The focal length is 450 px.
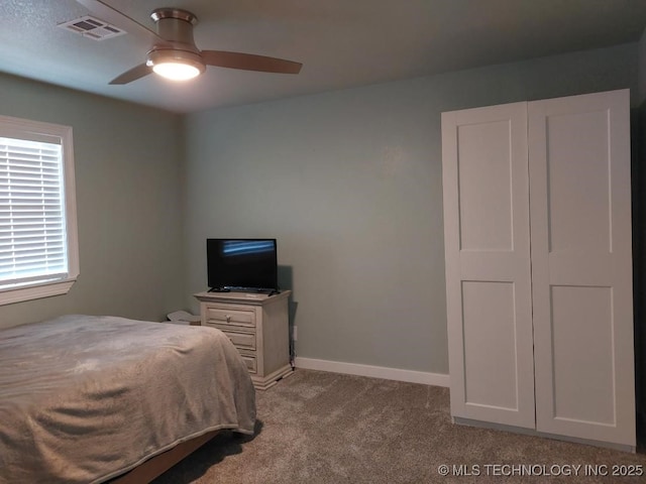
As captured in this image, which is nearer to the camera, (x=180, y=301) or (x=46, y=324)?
(x=46, y=324)

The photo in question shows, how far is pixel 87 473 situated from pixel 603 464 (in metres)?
2.52

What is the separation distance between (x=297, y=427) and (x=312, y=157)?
86.7 inches

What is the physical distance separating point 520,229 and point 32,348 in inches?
112

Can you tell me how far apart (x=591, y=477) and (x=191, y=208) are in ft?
12.8

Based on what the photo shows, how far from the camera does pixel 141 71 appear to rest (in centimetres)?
238

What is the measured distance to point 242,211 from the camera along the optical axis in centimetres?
434

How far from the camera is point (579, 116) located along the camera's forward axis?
2.53m

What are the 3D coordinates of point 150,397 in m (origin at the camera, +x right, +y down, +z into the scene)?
(-0.83, 0.75, 2.19)

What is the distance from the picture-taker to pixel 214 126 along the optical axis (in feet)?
14.6

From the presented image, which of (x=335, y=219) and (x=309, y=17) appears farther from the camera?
(x=335, y=219)

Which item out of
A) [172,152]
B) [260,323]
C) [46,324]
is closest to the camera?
[46,324]

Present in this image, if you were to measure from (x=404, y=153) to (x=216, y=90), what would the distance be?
1.62 meters

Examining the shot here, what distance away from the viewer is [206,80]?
3449 millimetres

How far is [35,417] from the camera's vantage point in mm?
1768

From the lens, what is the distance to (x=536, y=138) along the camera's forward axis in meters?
2.61

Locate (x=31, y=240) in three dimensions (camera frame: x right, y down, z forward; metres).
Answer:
(-2.16, -0.01, 3.37)

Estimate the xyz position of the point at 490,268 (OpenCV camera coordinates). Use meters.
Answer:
(1.01, 0.16, 2.75)

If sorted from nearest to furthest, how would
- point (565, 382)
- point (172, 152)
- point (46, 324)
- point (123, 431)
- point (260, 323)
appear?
point (123, 431) → point (565, 382) → point (46, 324) → point (260, 323) → point (172, 152)

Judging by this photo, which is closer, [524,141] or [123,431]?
[123,431]

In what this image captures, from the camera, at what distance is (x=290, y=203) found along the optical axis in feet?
13.5

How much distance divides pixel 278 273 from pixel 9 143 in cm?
228

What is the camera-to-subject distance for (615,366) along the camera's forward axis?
8.23 feet
